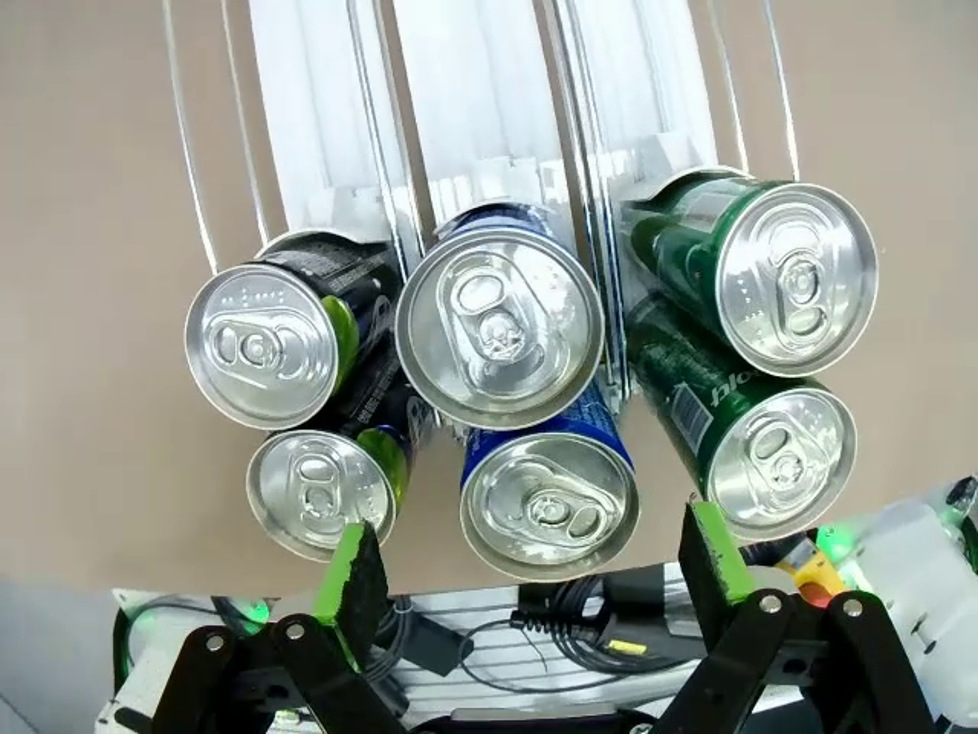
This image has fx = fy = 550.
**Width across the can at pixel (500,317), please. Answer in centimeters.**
~5.0 cm

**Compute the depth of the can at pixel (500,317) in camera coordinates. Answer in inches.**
~5.3 in

